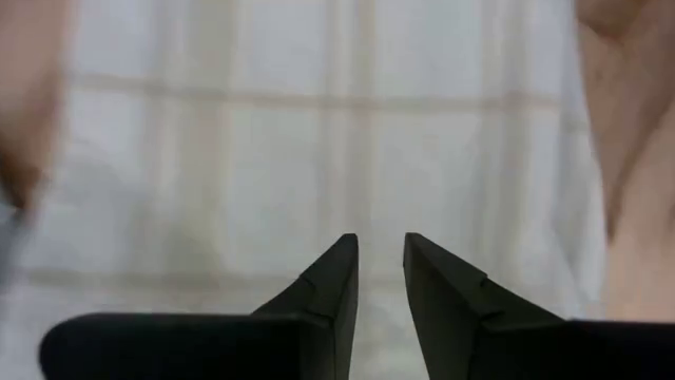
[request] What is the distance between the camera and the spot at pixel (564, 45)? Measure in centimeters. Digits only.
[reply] 18.9
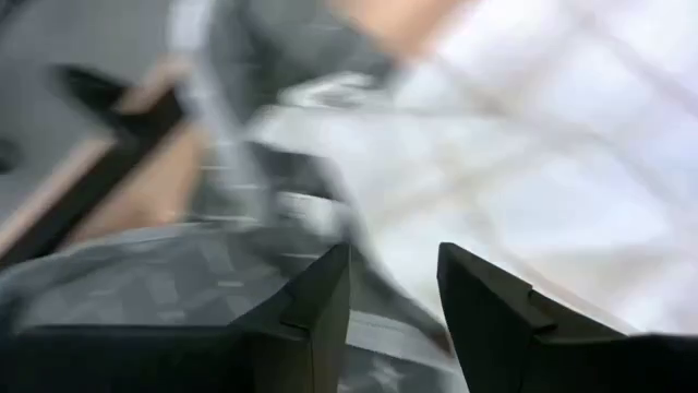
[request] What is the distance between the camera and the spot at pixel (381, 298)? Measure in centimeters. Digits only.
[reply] 20.8
